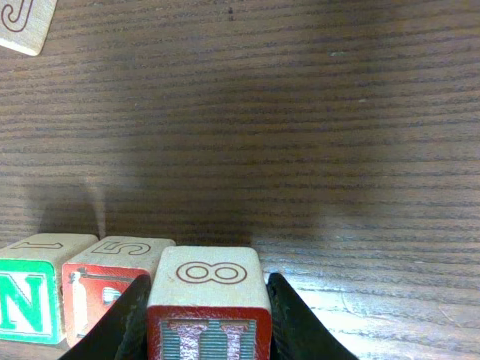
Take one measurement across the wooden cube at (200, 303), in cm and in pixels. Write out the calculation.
Real size ≈ 2.8 cm
Edge pixels: (148, 303), (269, 303)
Apparent size = 269 − 148 = 121 px
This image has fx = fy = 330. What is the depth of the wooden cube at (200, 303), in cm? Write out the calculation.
Distance = focal length × real size / apparent size = 330 × 2.8 / 121 = 7.6 cm
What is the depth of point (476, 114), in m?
0.101
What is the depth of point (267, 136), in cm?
11.4
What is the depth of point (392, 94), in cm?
10.5
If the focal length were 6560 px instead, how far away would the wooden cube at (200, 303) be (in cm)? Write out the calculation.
Distance = focal length × real size / apparent size = 6560 × 2.8 / 121 = 151.8 cm
